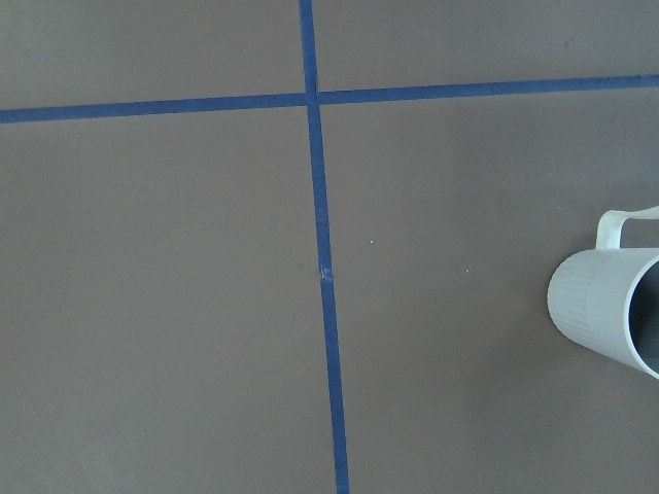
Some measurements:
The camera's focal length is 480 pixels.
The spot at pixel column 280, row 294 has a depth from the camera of 361 millimetres.
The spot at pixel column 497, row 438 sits 373 millimetres from the camera.
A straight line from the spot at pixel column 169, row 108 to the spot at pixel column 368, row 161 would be 153 millimetres long.
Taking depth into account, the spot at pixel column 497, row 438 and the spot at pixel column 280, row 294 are 203 millimetres apart.
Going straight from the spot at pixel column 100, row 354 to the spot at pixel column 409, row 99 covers 300 millimetres.
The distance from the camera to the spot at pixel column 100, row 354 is 352 millimetres.
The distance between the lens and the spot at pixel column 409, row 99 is 367 millimetres.
